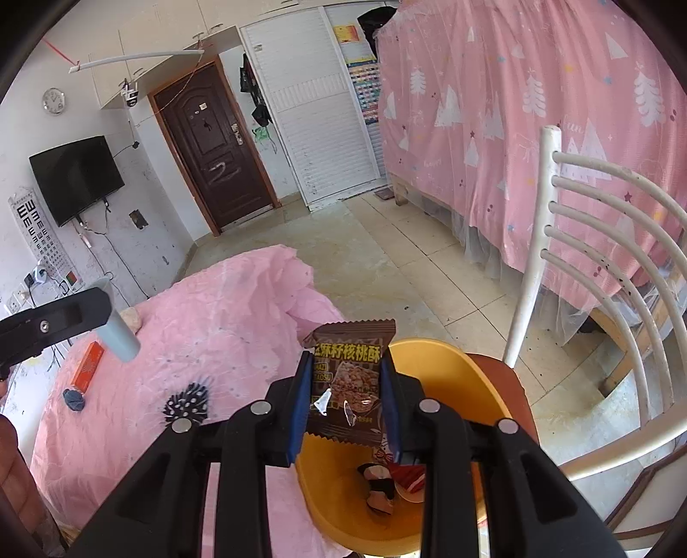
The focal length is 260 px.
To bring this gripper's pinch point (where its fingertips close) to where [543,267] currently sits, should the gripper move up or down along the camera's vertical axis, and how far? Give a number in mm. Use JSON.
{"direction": "up", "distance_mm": 74}

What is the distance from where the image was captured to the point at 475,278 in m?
1.21

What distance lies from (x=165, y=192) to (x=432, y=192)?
9.159 ft

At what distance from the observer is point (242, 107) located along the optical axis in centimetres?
211.6

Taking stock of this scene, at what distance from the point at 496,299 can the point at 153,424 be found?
4.122ft

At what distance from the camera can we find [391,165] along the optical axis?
176.2 centimetres

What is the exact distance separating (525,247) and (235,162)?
284.0 cm

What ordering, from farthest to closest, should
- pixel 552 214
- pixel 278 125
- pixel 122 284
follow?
1. pixel 278 125
2. pixel 122 284
3. pixel 552 214

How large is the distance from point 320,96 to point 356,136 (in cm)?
51.6

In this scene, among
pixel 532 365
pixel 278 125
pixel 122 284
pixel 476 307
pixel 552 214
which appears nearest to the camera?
pixel 552 214

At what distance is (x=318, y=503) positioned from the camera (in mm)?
198

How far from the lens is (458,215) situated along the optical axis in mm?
1231

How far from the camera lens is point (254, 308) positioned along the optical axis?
0.855 ft

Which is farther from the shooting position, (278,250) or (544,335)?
(544,335)

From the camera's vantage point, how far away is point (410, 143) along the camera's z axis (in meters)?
1.42

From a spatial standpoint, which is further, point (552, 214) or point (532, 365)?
point (532, 365)

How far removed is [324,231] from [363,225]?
1.052 feet

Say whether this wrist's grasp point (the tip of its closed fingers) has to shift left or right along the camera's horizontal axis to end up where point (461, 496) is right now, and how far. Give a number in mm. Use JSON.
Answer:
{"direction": "right", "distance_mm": 26}

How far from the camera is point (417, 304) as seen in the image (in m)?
1.21

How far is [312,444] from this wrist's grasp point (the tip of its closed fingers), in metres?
0.22

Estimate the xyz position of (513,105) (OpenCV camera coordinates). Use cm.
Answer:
(62.4, -69.5, 63.9)

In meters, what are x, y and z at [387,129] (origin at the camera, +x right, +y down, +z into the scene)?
(0.298, -1.152, 1.595)

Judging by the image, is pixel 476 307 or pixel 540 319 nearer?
pixel 540 319

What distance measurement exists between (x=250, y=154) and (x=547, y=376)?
3119 millimetres

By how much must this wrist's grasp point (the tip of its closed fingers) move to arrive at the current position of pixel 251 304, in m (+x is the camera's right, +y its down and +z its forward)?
(-0.098, -0.024, 0.131)

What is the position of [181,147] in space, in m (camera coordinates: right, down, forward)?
(-1.812, -1.614, 2.186)

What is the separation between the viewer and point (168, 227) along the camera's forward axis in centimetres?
228.4
